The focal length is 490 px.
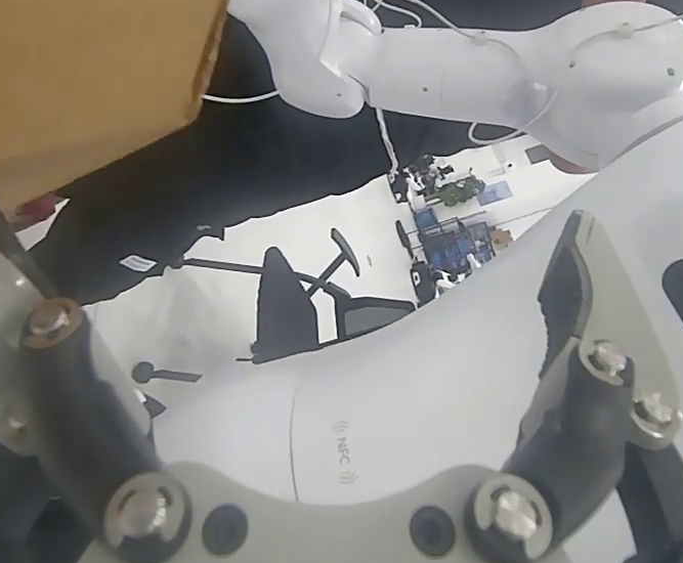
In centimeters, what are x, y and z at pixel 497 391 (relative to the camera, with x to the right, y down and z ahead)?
(9.4, 6.5, 31.0)

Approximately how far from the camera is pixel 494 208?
5649 mm

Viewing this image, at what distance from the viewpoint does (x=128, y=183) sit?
30.18 inches

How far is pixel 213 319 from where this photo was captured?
2065 mm

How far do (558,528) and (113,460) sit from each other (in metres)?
0.060

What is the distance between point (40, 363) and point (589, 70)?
0.437 metres

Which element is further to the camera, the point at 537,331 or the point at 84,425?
the point at 537,331

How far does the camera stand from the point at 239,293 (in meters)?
2.329

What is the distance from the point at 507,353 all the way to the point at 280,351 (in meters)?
1.361

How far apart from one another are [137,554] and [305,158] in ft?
2.379

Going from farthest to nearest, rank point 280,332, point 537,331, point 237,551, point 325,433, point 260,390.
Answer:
point 280,332
point 260,390
point 325,433
point 537,331
point 237,551

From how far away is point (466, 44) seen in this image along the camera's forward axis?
1.385 feet

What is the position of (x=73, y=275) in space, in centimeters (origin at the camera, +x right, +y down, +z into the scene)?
(-46.9, -0.8, 85.2)

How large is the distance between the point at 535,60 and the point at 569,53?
1.16 inches

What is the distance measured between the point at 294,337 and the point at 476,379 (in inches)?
56.76

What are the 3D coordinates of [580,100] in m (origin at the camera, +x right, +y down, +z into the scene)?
(0.206, -0.153, 0.401)

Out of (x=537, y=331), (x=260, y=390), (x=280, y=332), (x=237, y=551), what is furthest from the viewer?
(x=280, y=332)

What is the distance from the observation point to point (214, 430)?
1.302 feet

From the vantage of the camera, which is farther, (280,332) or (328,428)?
(280,332)

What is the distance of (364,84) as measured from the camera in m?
0.457

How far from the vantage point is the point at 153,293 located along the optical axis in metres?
1.717

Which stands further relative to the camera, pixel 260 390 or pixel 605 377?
pixel 260 390

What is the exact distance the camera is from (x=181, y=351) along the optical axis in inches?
70.91
